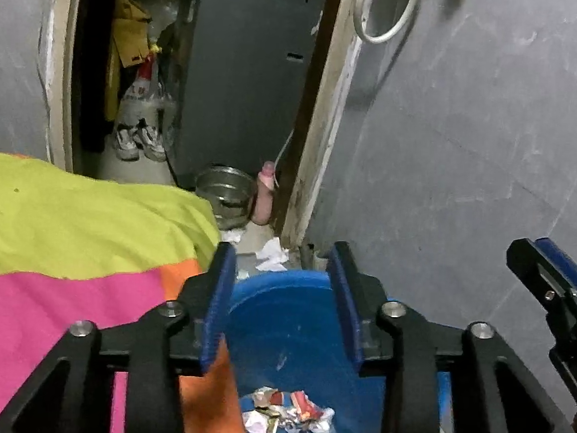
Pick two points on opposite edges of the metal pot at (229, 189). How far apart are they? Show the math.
Actual span ≈ 20.2 cm
Opposite edges: (195, 192), (252, 203)
Span in pixels = sqrt((252 - 195)^2 + (203 - 192)^2) = 58 px
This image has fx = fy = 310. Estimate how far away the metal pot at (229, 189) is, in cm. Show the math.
Depth = focal length * actual span / span in pixels = 310 * 20.2 / 58 = 108.0 cm
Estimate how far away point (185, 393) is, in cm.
12.2
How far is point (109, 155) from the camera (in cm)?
131.9
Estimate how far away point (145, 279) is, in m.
0.177
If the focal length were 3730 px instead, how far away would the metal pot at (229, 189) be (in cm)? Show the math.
Depth = focal length * actual span / span in pixels = 3730 * 20.2 / 58 = 1299.1 cm
